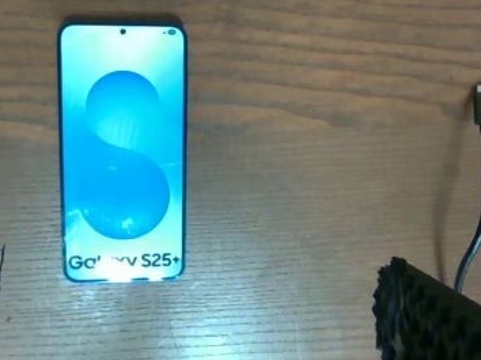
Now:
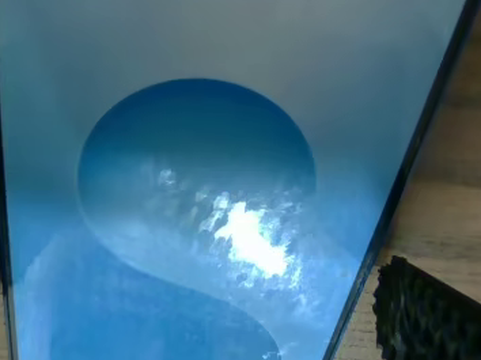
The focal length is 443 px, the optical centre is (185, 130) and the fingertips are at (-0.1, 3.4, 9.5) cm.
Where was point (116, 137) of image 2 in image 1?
[97, 92]
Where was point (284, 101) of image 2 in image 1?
[143, 74]
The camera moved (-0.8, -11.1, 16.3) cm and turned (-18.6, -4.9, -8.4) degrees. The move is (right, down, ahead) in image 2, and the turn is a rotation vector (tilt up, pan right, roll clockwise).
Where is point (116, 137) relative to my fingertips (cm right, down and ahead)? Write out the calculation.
Same point in image 1: (97, 92)
Lens distortion: small
Without the rotation = (97, 92) rotated by (18.6, 4.9, 8.4) degrees = (148, -72)
Parallax in y = -72 − 137 = -209 px
Pixels from centre = -72 − 130 = -202 px
Depth = (focal length × move down − pixels from centre × move ahead) ÷ parallax = (443 × (-11.1) − (-202) × 16.3) ÷ (-209) = (-4917.3 − (-3292.6)) ÷ (-209) = -1624.7 ÷ (-209) = 7.8 cm
Right of the camera = (x − centre x) × depth ÷ focal length = (116 − 185) × 7.8 ÷ 443 = -1.2 cm
Down from the camera = (y − centre y) × depth ÷ focal length = (137 − 130) × 7.8 ÷ 443 = 0.1 cm
From the fingertips = (right, down, depth) − fingertips = (-1.2, 0.1, 7.8) − (-0.1, 3.4, 9.5) = (-1.1, -3.3, -1.7) cm
Between the fingers? no
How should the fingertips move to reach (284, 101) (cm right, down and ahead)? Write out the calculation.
Same point in image 1: (143, 74)
Lens distortion: small
Without the rotation = (143, 74) rotated by (18.6, 4.9, 8.4) degrees = (200, -87)
Parallax in y = -87 − 101 = -188 px
Pixels from centre = -87 − 130 = -217 px
Depth = (focal length × move down − pixels from centre × move ahead) ÷ parallax = (443 × (-11.1) − (-217) × 16.3) ÷ (-188) = (-4917.3 − (-3537.1)) ÷ (-188) = -1380.2 ÷ (-188) = 7.3 cm
Right of the camera = (x − centre x) × depth ÷ focal length = (284 − 185) × 7.3 ÷ 443 = 1.6 cm
Down from the camera = (y − centre y) × depth ÷ focal length = (101 − 130) × 7.3 ÷ 443 = -0.5 cm
From the fingertips = (right, down, depth) − fingertips = (1.6, -0.5, 7.3) − (-0.1, 3.4, 9.5) = (1.7, -3.9, -2.2) cm
Between the fingers? no
